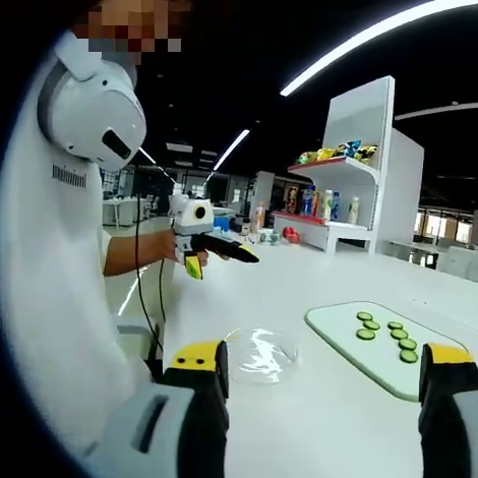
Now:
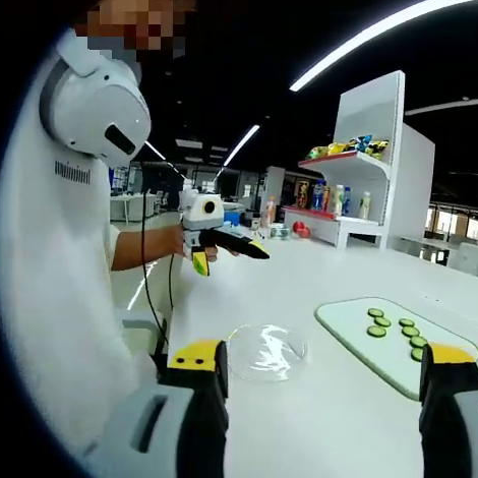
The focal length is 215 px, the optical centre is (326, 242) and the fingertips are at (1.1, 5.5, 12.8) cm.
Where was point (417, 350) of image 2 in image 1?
[406, 352]
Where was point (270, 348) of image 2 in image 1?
[261, 351]
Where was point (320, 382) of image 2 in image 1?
[311, 384]
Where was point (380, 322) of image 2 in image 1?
[369, 326]
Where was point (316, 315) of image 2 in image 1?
[306, 319]
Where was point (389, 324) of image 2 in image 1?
[377, 328]
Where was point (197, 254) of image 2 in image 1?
[190, 259]
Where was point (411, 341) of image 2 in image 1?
[400, 343]
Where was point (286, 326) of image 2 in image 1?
[275, 330]
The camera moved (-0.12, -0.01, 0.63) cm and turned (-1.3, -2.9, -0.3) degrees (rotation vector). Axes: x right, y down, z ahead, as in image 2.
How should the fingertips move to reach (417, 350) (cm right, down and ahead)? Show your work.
In image 1: (406, 352)
Lens distortion: too large to triangulate
Depth ≈ 27.8 cm
Right of the camera ≈ 13.9 cm
Down from the camera ≈ 16.5 cm
Offset = (right, down, depth) - fingertips = (13.9, 16.5, 27.8) - (1.1, 5.5, 12.8) = (12.8, 11.0, 15.0) cm
Would the fingertips close on that exact spot? no
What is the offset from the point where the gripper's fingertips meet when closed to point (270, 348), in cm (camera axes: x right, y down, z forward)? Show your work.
In image 1: (261, 351)
Lens distortion: too large to triangulate
Depth ≈ 26.2 cm
Right of the camera ≈ -7.6 cm
Down from the camera ≈ 14.4 cm
Offset = (right, down, depth) - fingertips = (-7.6, 14.4, 26.2) - (1.1, 5.5, 12.8) = (-8.7, 8.9, 13.4) cm
Would the fingertips close on that exact spot? no
